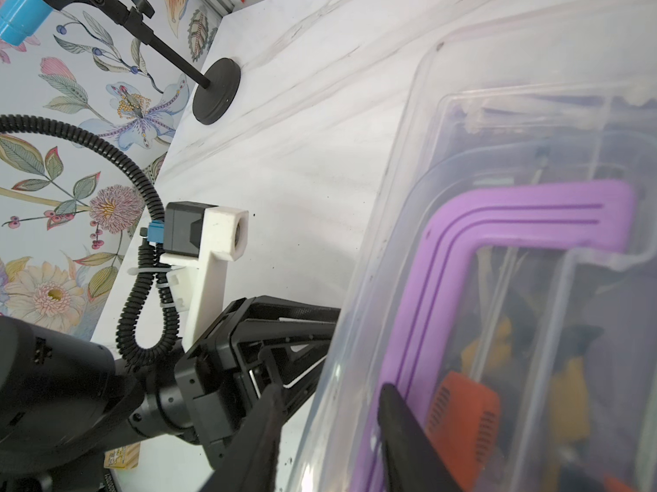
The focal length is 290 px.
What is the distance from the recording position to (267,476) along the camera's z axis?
3.05 inches

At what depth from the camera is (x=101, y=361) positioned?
0.177m

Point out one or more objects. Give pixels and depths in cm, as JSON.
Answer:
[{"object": "flat purple handle", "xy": [463, 226], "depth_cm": 9.6}]

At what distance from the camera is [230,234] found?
0.576 ft

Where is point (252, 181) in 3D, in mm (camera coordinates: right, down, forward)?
(-101, -81, 385)

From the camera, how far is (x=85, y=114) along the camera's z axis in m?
0.512

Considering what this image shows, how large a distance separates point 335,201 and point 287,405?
0.178m

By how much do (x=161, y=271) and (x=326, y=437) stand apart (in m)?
0.142

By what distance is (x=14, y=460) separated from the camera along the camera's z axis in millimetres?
139

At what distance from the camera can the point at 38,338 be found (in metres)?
0.149

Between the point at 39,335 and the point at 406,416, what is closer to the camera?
the point at 406,416

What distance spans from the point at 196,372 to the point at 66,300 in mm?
593

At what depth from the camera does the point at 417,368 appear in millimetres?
95

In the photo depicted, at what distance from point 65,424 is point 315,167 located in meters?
0.268

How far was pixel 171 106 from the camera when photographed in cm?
60.5

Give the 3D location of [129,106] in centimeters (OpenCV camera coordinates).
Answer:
(-38.4, -25.4, 55.4)

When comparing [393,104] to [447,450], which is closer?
[447,450]

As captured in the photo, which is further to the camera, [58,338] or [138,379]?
[138,379]
